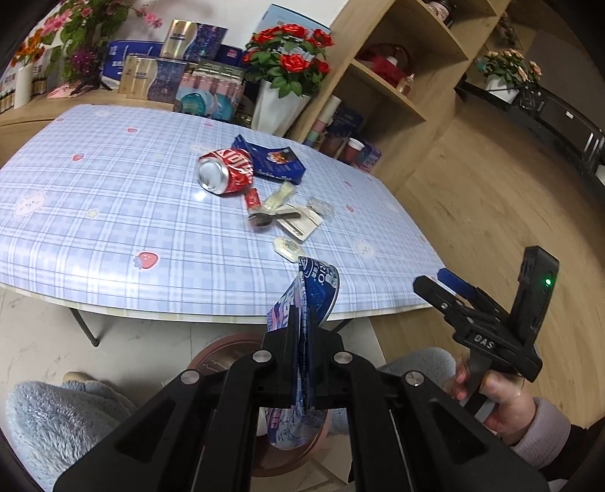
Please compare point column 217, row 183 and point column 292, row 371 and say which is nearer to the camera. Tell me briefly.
Looks like point column 292, row 371.
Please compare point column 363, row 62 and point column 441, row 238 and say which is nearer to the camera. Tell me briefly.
Looks like point column 363, row 62.
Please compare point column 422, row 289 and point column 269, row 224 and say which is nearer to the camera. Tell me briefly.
Looks like point column 422, row 289.
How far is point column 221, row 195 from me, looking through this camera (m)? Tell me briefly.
It's 0.365 m away.
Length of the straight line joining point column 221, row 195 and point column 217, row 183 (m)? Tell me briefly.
About 0.029 m.
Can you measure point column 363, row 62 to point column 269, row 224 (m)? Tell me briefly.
0.671 m
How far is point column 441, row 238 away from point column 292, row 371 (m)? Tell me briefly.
Just about 0.908 m.
